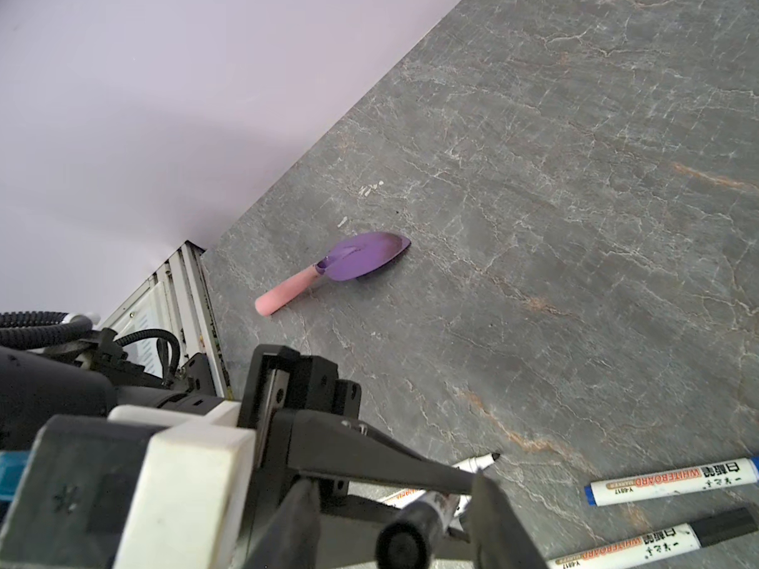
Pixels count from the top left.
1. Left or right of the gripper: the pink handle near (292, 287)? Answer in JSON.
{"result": "left"}
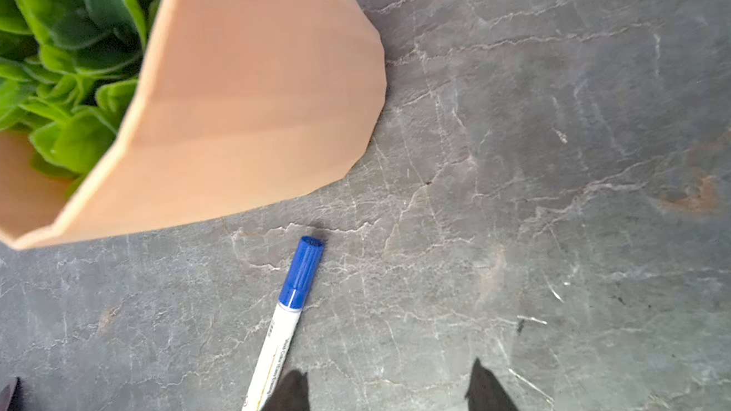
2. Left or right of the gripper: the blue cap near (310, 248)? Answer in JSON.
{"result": "left"}
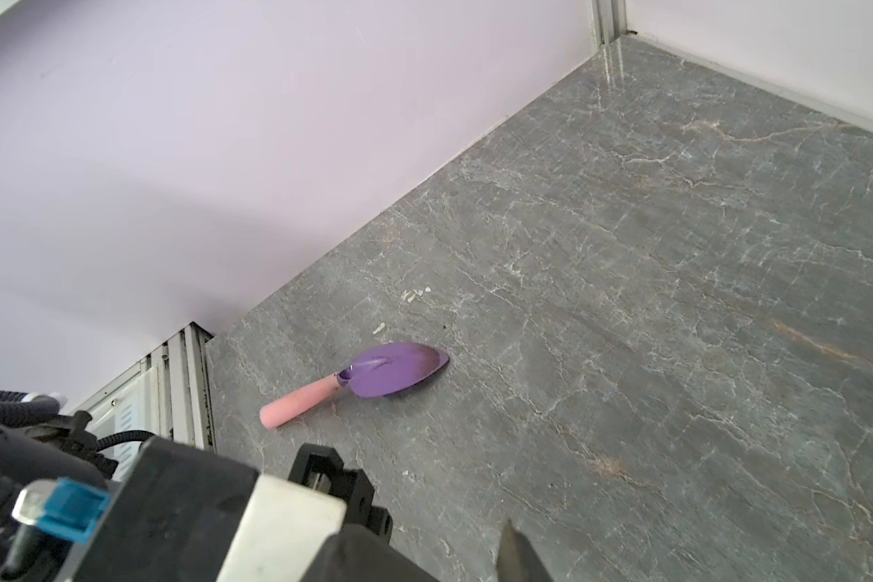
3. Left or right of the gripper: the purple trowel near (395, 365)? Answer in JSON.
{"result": "left"}
